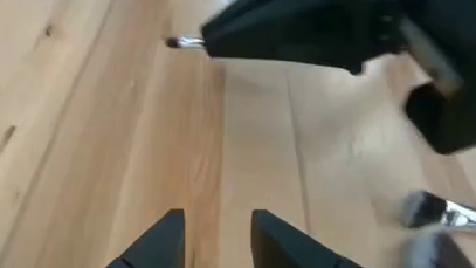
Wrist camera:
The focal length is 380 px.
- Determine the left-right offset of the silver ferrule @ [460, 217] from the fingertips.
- Right 14.4 cm
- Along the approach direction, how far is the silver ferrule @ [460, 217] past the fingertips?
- Roughly 9.3 cm
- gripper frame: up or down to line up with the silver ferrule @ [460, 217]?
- Down
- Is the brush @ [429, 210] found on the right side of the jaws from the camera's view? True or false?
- True
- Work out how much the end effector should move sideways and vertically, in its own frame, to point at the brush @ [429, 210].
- Right 12.0 cm / down 3.7 cm
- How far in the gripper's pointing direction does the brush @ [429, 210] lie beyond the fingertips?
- Roughly 8.5 cm
